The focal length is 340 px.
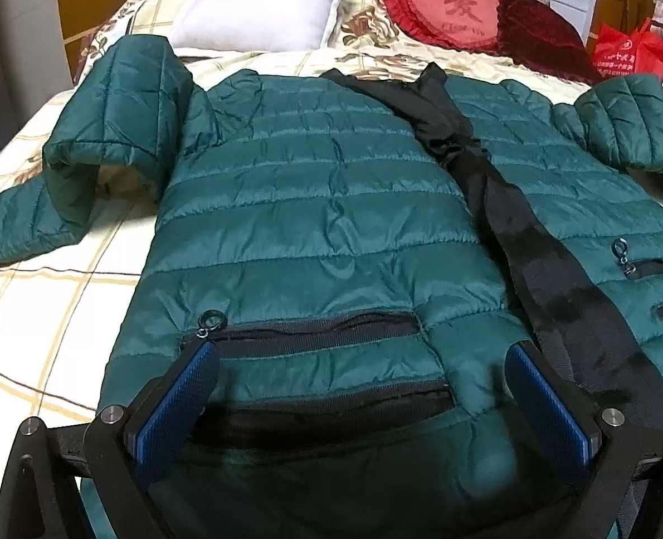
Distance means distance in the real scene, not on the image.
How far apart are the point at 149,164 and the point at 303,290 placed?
0.486 ft

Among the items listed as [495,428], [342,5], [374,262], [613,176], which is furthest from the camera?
[342,5]

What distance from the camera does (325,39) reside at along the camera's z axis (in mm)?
657

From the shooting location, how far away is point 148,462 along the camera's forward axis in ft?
0.210

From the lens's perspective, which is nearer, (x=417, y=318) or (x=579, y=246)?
(x=417, y=318)

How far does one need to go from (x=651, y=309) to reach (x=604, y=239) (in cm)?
6.5

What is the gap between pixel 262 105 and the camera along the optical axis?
0.315 meters

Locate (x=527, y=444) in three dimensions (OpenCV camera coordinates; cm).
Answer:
(7.6, 7.1, 10.8)

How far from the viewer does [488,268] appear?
0.563 feet

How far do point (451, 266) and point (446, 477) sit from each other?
10.6cm

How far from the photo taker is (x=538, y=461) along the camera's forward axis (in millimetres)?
103

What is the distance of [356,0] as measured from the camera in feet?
2.506

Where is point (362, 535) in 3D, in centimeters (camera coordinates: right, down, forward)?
(0.8, 9.2, 9.3)

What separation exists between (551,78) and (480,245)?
74.1 cm

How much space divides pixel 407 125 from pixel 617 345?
0.828ft

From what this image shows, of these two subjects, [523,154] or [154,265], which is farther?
[523,154]

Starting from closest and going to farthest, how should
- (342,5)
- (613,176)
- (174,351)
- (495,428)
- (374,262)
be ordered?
(495,428)
(174,351)
(374,262)
(613,176)
(342,5)

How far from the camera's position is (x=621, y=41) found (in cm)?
72.8

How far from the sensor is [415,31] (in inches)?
31.58

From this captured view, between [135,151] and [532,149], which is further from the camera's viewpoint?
[532,149]

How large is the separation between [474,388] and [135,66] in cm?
30.6

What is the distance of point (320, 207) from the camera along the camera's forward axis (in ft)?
0.660

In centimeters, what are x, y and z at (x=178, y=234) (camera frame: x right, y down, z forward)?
(-9.1, -2.0, 19.0)
